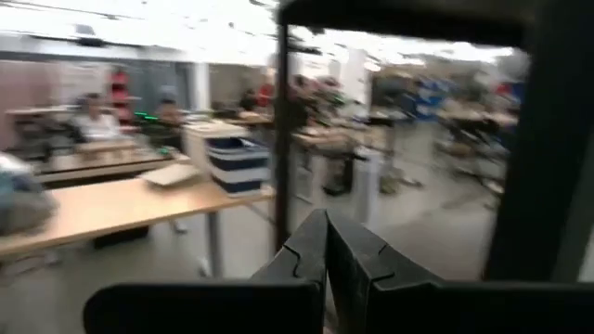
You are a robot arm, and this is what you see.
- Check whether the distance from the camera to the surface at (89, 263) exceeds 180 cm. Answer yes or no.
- yes
